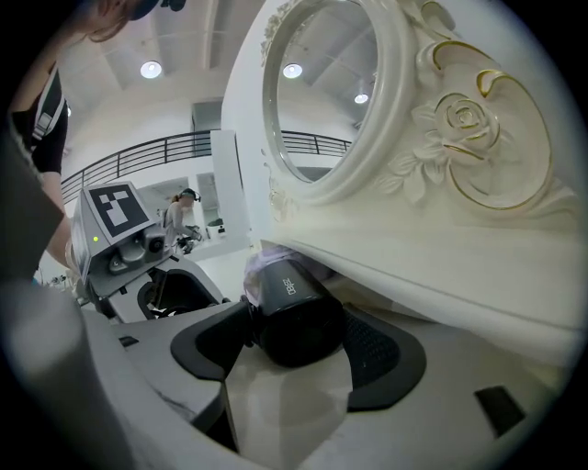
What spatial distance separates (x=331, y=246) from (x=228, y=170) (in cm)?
141.2

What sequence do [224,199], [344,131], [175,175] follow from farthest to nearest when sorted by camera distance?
[344,131] → [175,175] → [224,199]

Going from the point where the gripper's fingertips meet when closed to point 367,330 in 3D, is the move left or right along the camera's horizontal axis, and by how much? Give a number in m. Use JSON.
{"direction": "right", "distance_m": 0.050}

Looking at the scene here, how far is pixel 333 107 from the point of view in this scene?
322.1cm

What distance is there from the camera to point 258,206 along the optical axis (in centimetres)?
84.2

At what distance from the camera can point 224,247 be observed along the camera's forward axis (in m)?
1.257

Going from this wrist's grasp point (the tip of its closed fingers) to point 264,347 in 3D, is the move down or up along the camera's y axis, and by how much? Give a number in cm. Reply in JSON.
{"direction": "down", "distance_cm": 3.4}

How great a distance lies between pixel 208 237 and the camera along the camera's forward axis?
2688 mm

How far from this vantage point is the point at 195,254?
1145 millimetres

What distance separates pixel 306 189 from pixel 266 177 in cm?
30.6

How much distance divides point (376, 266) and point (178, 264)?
0.675ft

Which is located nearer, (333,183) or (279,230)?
(333,183)

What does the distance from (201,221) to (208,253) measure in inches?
82.49

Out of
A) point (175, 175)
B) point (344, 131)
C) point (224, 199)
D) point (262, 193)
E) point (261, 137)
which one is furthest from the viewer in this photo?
point (344, 131)

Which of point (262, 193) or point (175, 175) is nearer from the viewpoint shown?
point (262, 193)

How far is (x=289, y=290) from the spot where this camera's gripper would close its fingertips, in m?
0.012

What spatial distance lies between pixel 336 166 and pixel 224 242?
4.242ft

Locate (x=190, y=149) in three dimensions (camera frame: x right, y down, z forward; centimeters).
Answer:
(-273.6, -225.6, 281.6)

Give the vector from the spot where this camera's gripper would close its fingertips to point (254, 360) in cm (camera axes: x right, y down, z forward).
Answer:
(-3.8, 8.8, 1.4)

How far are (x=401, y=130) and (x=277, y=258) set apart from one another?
243 mm

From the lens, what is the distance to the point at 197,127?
2.854 m

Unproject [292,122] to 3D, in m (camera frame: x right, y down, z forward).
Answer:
(-0.040, -2.771, 2.886)

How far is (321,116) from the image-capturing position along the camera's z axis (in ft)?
10.357

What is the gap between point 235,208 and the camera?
126.2 centimetres

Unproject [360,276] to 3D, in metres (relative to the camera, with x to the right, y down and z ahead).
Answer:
(0.040, 0.026, 0.077)

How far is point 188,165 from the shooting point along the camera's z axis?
2.742 meters

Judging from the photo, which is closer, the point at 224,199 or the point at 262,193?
the point at 262,193
